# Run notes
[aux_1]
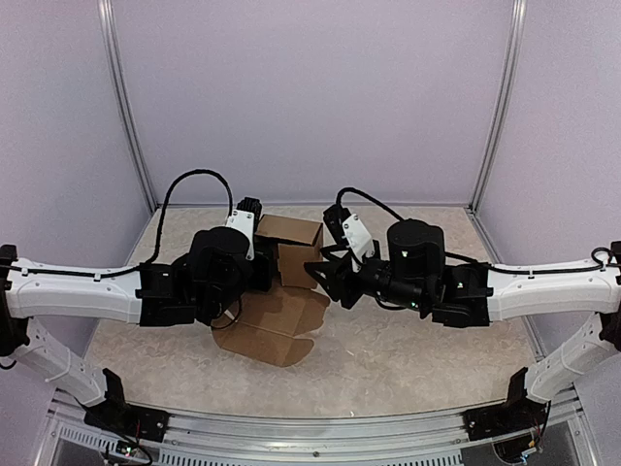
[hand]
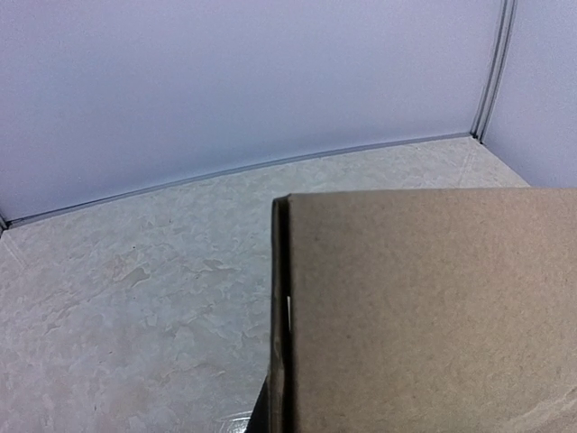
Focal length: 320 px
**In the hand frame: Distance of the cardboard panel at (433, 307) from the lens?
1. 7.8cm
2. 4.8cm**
2

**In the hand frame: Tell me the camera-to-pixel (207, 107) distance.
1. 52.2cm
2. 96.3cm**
1

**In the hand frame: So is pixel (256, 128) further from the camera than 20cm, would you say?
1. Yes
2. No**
1

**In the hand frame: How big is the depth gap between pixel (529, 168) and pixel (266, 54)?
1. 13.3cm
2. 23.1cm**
1

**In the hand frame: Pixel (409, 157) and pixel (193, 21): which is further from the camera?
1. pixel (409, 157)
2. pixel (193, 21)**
1

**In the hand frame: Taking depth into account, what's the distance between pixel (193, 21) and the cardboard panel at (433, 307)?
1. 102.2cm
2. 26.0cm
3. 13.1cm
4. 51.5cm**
4

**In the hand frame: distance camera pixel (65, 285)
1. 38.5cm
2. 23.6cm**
1

